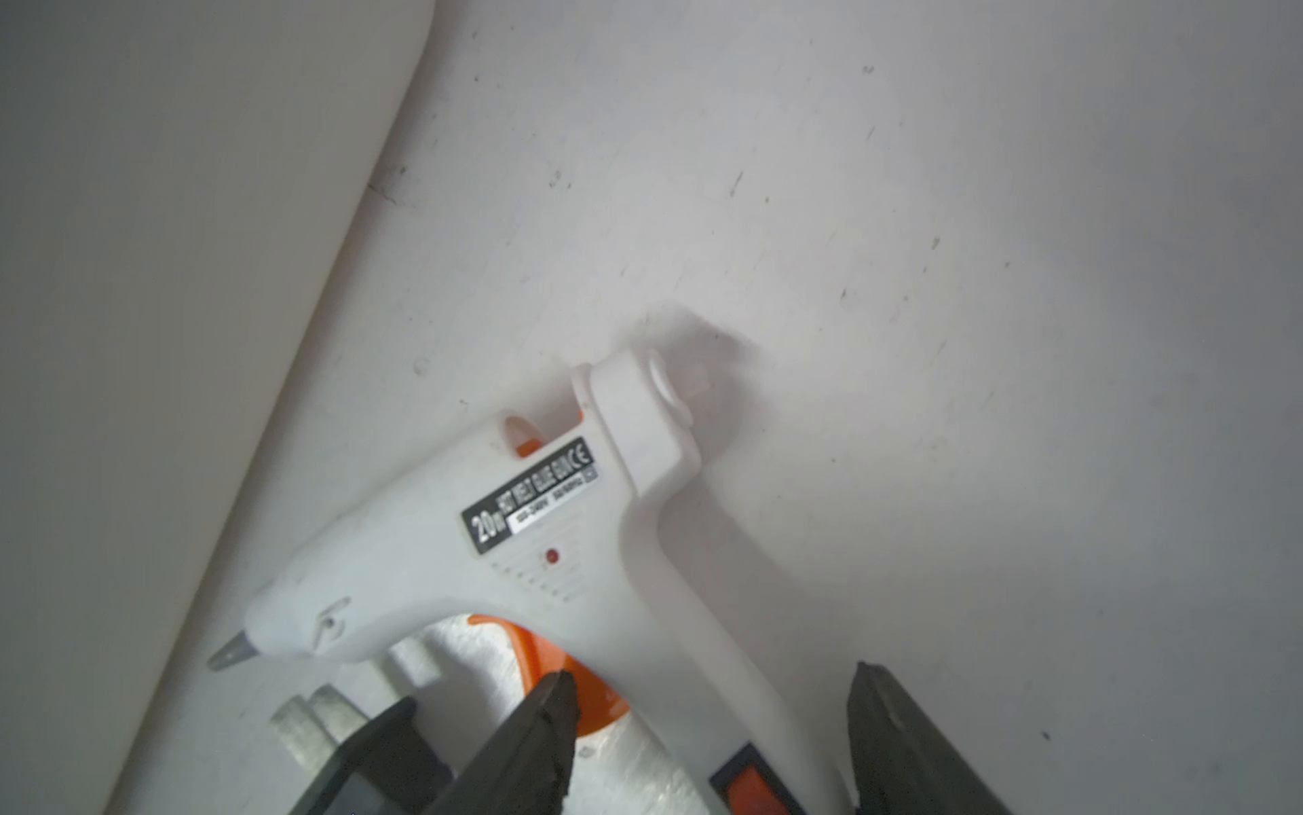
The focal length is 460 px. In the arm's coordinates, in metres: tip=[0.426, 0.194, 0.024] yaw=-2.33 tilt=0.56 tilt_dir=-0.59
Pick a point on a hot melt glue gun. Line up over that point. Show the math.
Hot melt glue gun: pixel (495, 533)
Where the gripper would land: (687, 681)
Gap right in the picture ≈ -0.034 m
Gap up in the picture ≈ 0.030 m
Picture right, in the arm's axes = (cos(yaw), sin(yaw)) = (cos(-2.33), sin(-2.33)) = (-0.688, -0.725)
Picture up, in the arm's axes = (-sin(yaw), cos(yaw)) = (0.725, -0.688)
Move = gap right × picture right + gap up × picture up = -0.034 × (-0.688, -0.725) + 0.030 × (0.725, -0.688) = (0.045, 0.004) m
New position = tip + move = (0.426, 0.194) + (0.045, 0.004) = (0.471, 0.198) m
Length of the move = √(0.045² + 0.004²) = 0.045 m
Already lined up (within 0.02 m)? 0.045 ≥ 0.02, so no
